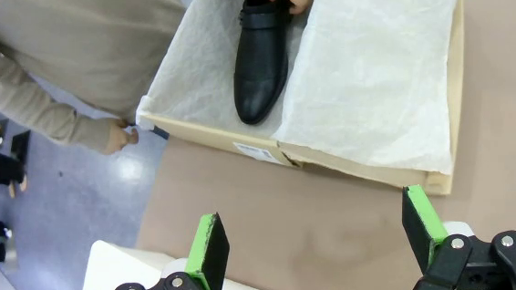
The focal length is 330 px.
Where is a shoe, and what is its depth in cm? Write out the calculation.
Position in the image: (261, 74)
Endpoints: (237, 51), (286, 56)
Size in the image = sqrt((286 - 237)**2 + (56 - 51)**2) = 49 px
Real size ~ 7.7 cm
Depth = focal length * real size / size in the image = 330 * 7.7 / 49 = 51.9 cm
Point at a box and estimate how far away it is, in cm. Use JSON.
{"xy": [251, 144], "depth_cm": 38.5}
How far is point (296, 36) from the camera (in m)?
0.562
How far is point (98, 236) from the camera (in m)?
1.611
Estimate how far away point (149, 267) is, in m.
0.320
